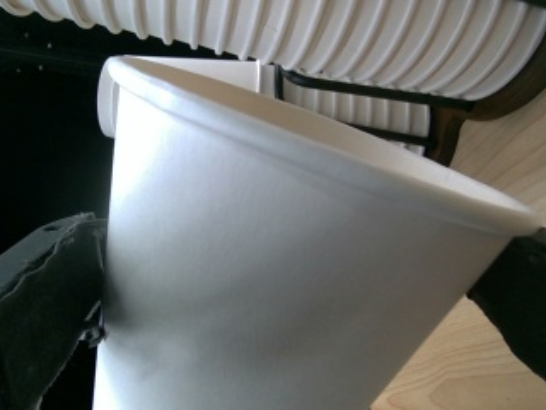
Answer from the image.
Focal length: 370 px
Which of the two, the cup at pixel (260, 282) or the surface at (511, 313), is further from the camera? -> The surface at (511, 313).
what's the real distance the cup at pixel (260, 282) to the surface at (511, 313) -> 5.5 cm.
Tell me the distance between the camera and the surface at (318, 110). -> 25.4 cm.
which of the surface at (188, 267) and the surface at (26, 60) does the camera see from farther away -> The surface at (26, 60).
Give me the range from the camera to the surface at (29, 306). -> 5.9 cm.
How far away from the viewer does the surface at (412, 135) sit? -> 26.2 cm.
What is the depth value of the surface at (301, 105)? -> 25.1 cm.
